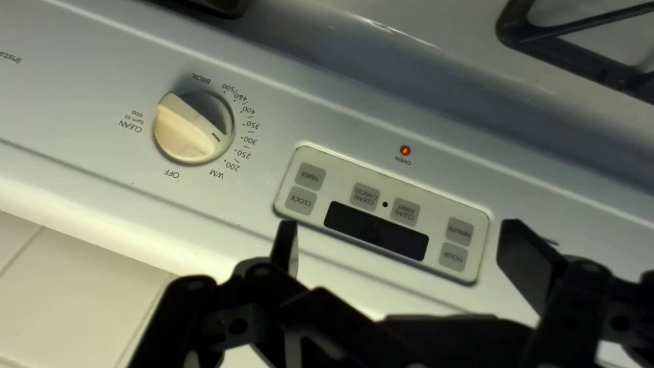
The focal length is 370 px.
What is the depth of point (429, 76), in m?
0.378
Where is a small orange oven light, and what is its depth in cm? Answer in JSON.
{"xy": [404, 150], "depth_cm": 26.9}
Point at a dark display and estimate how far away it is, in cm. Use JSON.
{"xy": [376, 230], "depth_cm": 25.4}
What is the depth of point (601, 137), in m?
0.384
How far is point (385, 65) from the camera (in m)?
0.373
